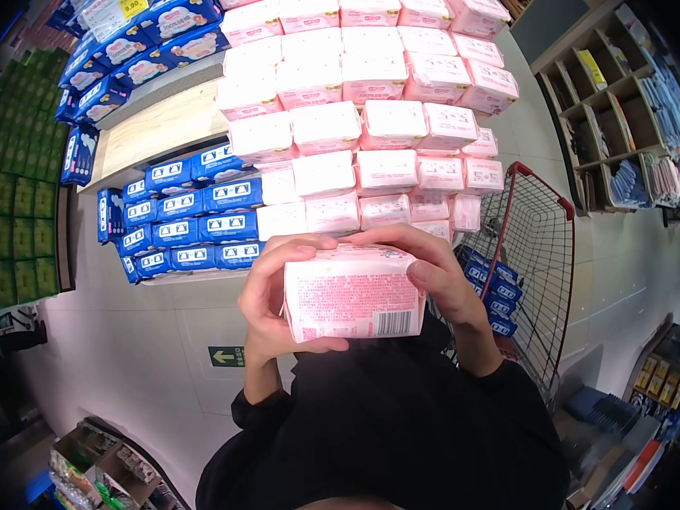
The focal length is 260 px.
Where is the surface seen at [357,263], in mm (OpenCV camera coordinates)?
(12, 6, 182)

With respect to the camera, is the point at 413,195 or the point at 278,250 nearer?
the point at 278,250

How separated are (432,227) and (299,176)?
316mm

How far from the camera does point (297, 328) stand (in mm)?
186

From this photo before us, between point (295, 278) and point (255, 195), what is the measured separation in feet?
1.27

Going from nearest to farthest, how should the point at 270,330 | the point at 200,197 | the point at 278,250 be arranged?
1. the point at 278,250
2. the point at 270,330
3. the point at 200,197

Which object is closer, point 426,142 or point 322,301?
point 322,301

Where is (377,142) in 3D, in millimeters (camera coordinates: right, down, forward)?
(62, -187, 401)

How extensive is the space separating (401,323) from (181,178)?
0.53m

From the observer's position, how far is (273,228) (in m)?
0.52

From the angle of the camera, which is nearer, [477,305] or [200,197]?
[477,305]

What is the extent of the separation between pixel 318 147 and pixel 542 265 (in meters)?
1.02

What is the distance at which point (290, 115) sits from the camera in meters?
0.37

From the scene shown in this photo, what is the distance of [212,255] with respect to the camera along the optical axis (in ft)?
1.87

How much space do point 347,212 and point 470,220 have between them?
11.40 inches

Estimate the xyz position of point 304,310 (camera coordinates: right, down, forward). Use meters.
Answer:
(-0.026, 0.040, 0.184)

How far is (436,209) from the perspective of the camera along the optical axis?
0.56 metres

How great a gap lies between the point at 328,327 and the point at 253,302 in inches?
2.46

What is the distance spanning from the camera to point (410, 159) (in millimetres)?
425

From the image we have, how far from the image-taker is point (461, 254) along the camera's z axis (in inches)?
34.95

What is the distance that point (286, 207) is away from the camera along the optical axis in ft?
1.68

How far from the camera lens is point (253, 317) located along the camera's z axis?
0.20m

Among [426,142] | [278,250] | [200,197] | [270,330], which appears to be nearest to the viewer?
[278,250]
